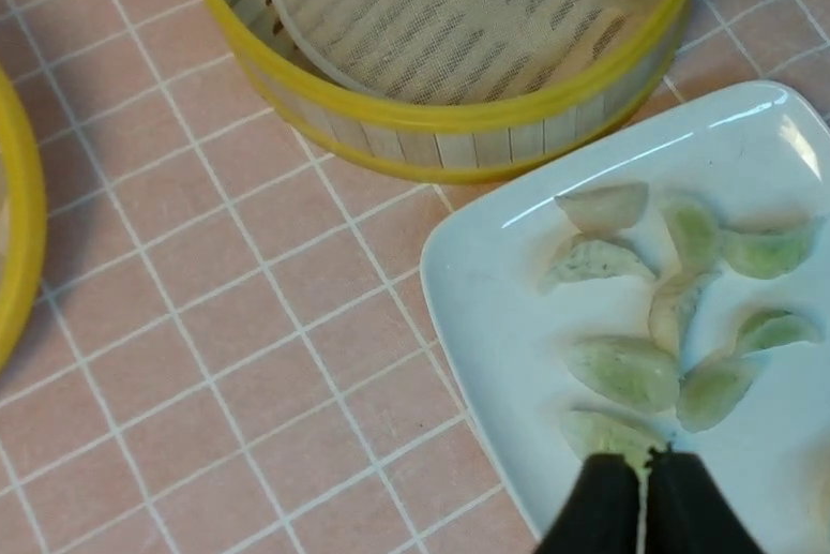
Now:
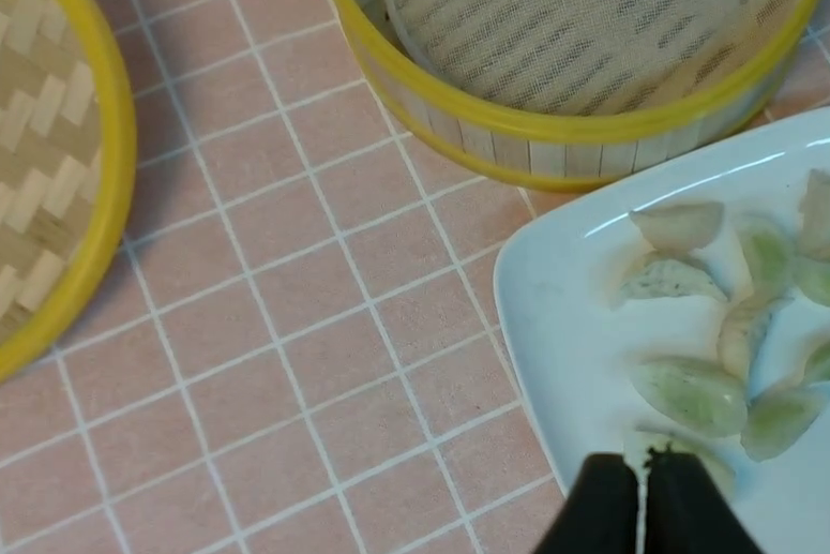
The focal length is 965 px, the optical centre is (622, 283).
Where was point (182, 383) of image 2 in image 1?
[116, 429]
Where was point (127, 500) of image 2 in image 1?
[69, 553]
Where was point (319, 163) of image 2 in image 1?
[237, 194]
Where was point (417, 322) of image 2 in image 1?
[351, 345]
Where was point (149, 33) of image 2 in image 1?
[52, 78]
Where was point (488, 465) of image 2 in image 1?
[436, 482]
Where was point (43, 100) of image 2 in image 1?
out of view
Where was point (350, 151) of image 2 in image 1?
[269, 179]
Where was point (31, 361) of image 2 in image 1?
out of view
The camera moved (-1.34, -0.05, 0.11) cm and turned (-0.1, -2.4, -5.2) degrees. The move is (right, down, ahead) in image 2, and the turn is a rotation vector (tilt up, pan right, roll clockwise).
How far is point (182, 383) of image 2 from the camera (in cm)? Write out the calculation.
Same point in image 1: (116, 429)
Lens distortion: small
Corrected for the turn = (116, 429) rotated by (0.1, 2.4, 5.2) degrees = (156, 381)
Parallax in x = 156 − 182 = -26 px
Pixels from centre = 156 − 622 = -466 px
Depth = (focal length × move right − pixels from centre × move ahead) / parallax = (965 × (-1.34) − (-466) × 0.11) / (-26) = (-1293.1 − (-51.26)) / (-26) = -1241.84 / (-26) = 47.8 cm
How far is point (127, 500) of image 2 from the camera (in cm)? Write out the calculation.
Same point in image 1: (69, 553)
Lens distortion: small
Corrected for the turn = (69, 553) rotated by (0.1, 2.4, 5.2) degrees = (100, 497)
Parallax in x = 100 − 127 = -27 px
Pixels from centre = 100 − 622 = -522 px
Depth = (focal length × move right − pixels from centre × move ahead) / parallax = (965 × (-1.34) − (-522) × 0.11) / (-27) = (-1293.1 − (-57.42)) / (-27) = -1235.68 / (-27) = 45.8 cm
